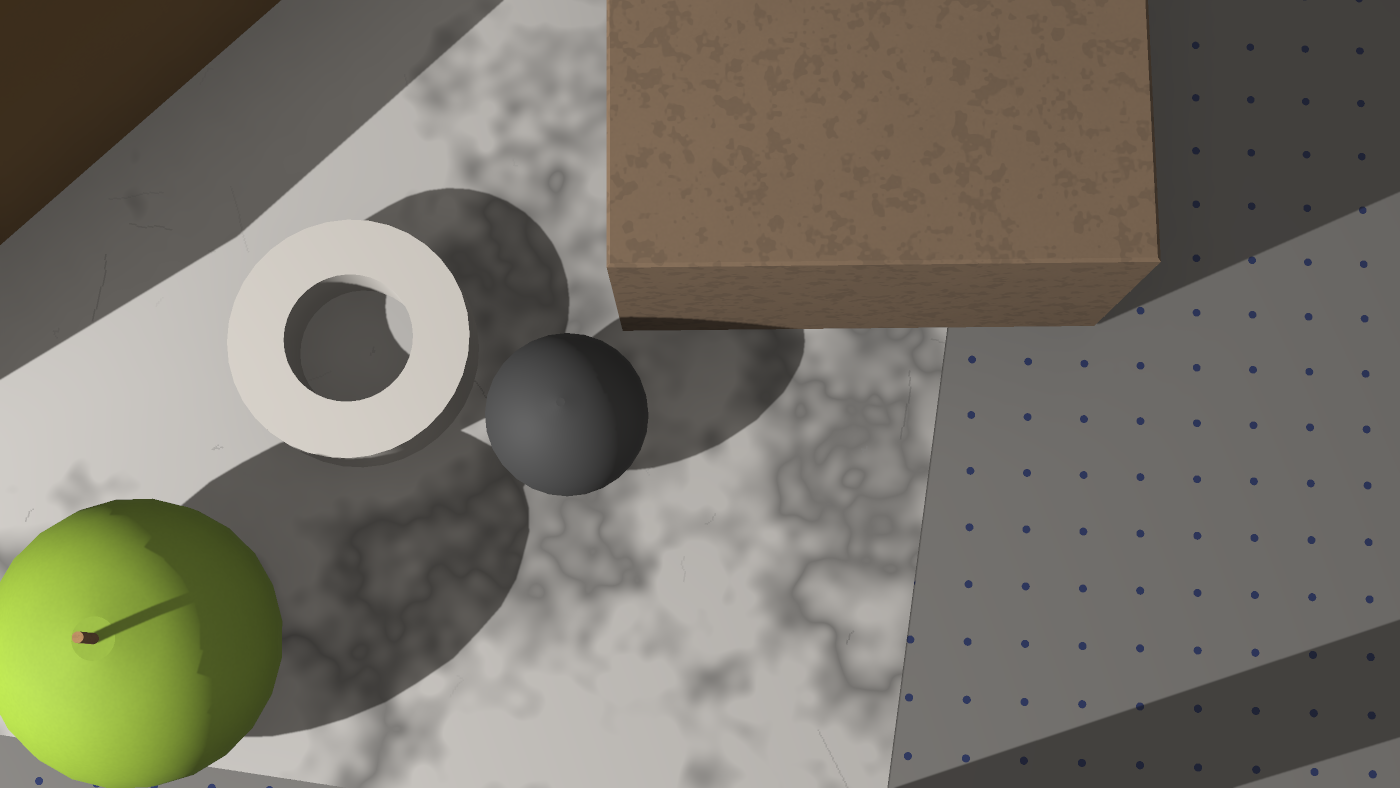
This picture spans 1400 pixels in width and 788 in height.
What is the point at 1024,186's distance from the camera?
0.411 m

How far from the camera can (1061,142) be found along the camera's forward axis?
0.412 meters

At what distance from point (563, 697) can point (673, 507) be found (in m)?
0.055

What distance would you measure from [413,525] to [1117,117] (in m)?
0.199

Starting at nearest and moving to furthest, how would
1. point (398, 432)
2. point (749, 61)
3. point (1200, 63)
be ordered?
point (749, 61) → point (398, 432) → point (1200, 63)

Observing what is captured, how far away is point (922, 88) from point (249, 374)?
0.585 feet

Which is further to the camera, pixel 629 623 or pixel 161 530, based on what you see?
pixel 629 623

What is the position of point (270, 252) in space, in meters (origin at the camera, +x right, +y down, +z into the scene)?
(-0.107, -0.035, 0.466)

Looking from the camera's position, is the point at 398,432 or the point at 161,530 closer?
the point at 161,530

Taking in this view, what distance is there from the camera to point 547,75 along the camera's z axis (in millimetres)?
493

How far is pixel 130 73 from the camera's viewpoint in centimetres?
46.7

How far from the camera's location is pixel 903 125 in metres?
0.413

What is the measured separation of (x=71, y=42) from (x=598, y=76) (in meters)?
0.132

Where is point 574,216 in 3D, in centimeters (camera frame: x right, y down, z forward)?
(-3.3, -4.6, 48.7)

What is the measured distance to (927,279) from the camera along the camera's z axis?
1.391ft

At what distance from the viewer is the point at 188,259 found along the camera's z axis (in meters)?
0.486

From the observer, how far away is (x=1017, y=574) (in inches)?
18.56
